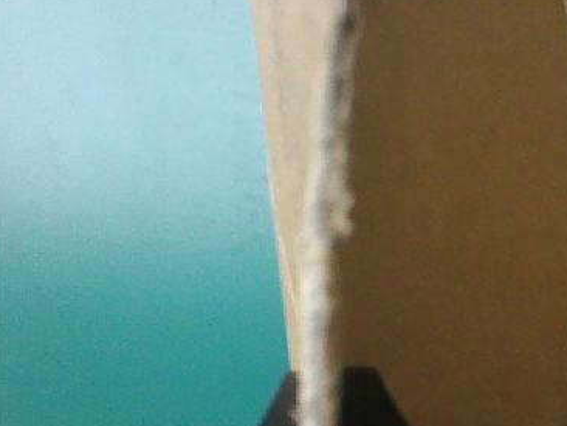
[request] At what distance from the camera does the spot at (178, 329) appear in inches?
[reply] Roughly 15.6 in.
[request] Could you estimate how far the spot at (8, 231) is from the camera in inches?
[reply] Roughly 18.5 in.
[request] Quick one: depth of the spot at (138, 281) in inches?
[reply] Roughly 16.1 in.
[request] i need the depth for the spot at (141, 355)
Measure in inches.
[reply] Roughly 16.3 in.
[request] Could you estimate how far the spot at (65, 206) is from the camera in inches?
[reply] Roughly 17.3 in.
[request] The spot at (152, 31) is how far from the camera in inches?
[reply] Roughly 15.5 in.
